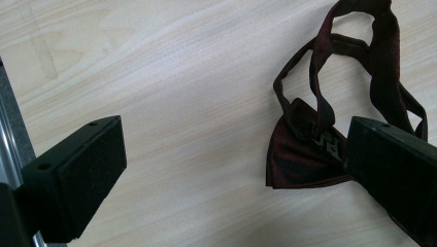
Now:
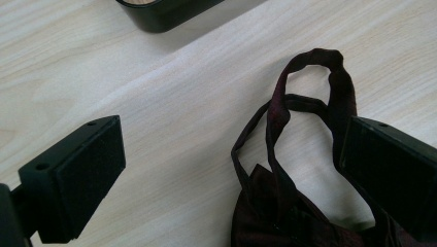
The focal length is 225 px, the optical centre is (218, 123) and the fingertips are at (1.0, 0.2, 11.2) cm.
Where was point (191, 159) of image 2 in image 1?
[235, 89]
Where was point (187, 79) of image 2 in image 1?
[237, 18]
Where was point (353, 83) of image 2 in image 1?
[399, 26]
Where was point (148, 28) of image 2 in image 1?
out of view
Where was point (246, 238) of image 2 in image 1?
[282, 155]
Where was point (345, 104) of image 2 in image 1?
[389, 42]
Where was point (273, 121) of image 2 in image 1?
[319, 50]
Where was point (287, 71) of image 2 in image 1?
[333, 13]
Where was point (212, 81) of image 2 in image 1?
[261, 21]
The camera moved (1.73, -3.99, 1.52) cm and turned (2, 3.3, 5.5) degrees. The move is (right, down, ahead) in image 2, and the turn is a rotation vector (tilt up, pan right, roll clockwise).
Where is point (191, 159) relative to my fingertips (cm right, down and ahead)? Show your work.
Match in image 1: (235, 89)
Lens distortion: small
Without the rotation = (235, 89) rotated by (-2, -3.3, -5.5) degrees = (219, 96)
Disparity in y = 96 - 159 = -63 px
Pixels from centre = 96 - 123 = -27 px
Depth = (focal length · move down - pixels from centre · move ahead) / disparity = (225 · (-3.99) - (-27) · 1.52) / (-63) = (-897.75 - (-41.04)) / (-63) = -856.71 / (-63) = 13.6 cm
Right of the camera = (x - centre x) · depth / focal length = (191 - 218) · 13.6 / 225 = -1.6 cm
Down from the camera = (y - centre y) · depth / focal length = (159 - 123) · 13.6 / 225 = 2.2 cm
From the fingertips = (right, down, depth) - fingertips = (-1.6, 2.2, 13.6) - (1.0, 0.2, 11.2) = (-2.6, 2.0, 2.4) cm
Between the fingers? no
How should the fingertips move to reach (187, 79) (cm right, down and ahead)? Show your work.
Match in image 1: (237, 18)
Lens distortion: small
Without the rotation = (237, 18) rotated by (-2, -3.3, -5.5) degrees = (214, 27)
Disparity in y = 27 - 79 = -52 px
Pixels from centre = 27 - 123 = -96 px
Depth = (focal length · move down - pixels from centre · move ahead) / disparity = (225 · (-3.99) - (-96) · 1.52) / (-52) = (-897.75 - (-145.92)) / (-52) = -751.83 / (-52) = 14.5 cm
Right of the camera = (x - centre x) · depth / focal length = (187 - 218) · 14.5 / 225 = -2.0 cm
Down from the camera = (y - centre y) · depth / focal length = (79 - 123) · 14.5 / 225 = -2.8 cm
From the fingertips = (right, down, depth) - fingertips = (-2.0, -2.8, 14.5) - (1.0, 0.2, 11.2) = (-3.0, -3.0, 3.3) cm
Between the fingers? no
